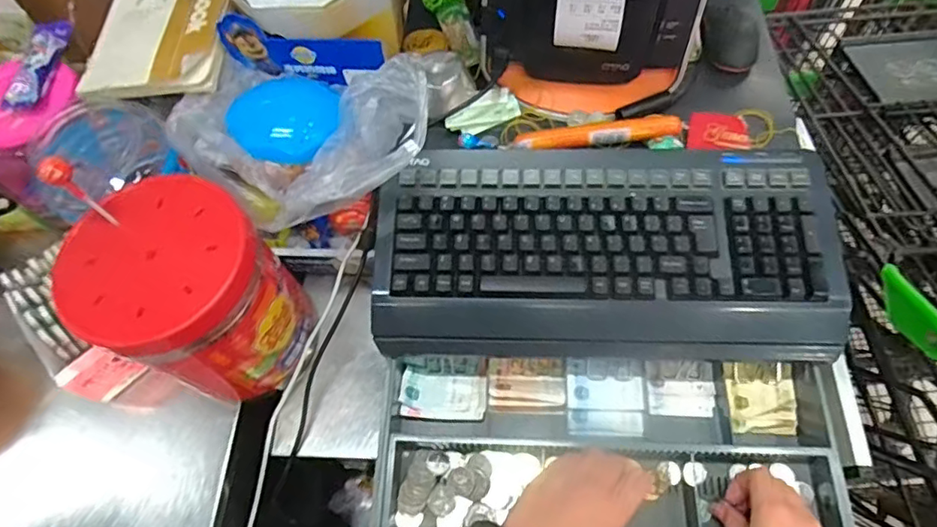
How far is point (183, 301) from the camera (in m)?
0.444
